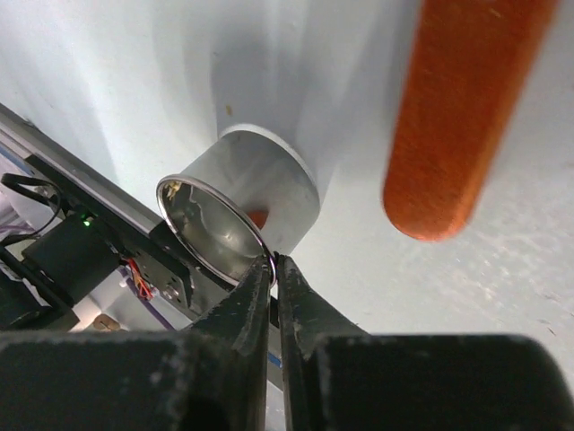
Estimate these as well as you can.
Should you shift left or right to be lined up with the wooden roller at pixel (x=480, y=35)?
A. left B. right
B
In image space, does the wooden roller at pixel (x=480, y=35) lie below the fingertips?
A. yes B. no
B
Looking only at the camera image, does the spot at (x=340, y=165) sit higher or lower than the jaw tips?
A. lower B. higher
B
